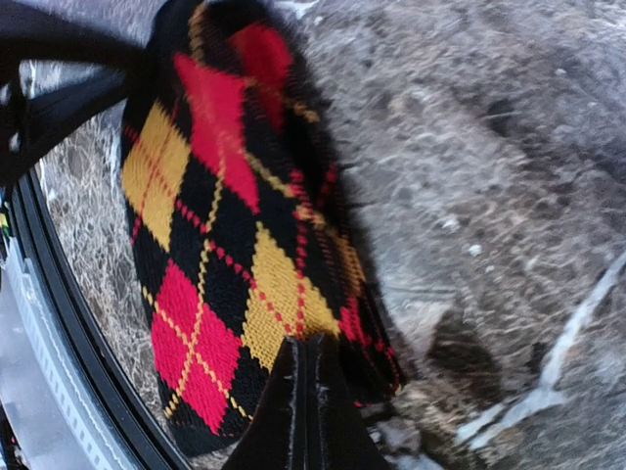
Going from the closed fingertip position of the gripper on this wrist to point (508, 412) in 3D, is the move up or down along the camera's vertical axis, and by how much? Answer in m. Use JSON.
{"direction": "down", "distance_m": 0.017}

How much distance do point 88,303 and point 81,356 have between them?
0.138 ft

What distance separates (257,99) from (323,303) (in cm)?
6.3

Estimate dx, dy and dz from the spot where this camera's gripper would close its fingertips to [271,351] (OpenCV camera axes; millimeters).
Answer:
(-10, 3, 13)

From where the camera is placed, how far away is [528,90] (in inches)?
2.62

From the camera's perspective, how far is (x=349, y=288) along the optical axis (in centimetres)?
8.5

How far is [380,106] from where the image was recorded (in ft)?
0.280

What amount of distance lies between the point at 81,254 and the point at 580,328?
22.1cm

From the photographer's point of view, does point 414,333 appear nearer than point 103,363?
Yes

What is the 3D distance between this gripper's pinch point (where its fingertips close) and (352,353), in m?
0.011

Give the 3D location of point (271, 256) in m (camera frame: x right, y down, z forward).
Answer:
(-0.009, 0.006, 0.094)

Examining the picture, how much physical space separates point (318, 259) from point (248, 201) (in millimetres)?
28

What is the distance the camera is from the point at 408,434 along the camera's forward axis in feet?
0.269

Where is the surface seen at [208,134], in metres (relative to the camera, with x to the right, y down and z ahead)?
(-0.031, -0.033, 0.103)

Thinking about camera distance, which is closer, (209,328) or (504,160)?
(504,160)

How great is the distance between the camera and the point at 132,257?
0.450 feet

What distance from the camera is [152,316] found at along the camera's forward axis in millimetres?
123

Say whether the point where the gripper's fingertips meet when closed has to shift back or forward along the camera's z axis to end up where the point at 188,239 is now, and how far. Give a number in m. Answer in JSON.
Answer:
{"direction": "forward", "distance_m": 0.029}

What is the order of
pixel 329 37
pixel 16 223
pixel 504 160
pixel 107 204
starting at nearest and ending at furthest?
pixel 504 160
pixel 329 37
pixel 107 204
pixel 16 223

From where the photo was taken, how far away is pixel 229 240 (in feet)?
0.331

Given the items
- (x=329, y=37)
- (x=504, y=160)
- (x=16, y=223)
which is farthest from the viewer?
(x=16, y=223)

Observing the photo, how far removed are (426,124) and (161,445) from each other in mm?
176

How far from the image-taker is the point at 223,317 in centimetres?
10.3

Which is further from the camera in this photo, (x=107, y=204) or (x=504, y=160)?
(x=107, y=204)

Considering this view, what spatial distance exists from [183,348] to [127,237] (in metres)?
0.060

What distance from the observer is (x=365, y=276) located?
8.8cm

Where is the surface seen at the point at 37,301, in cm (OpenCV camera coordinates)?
(-20.2, 5.0, 19.7)
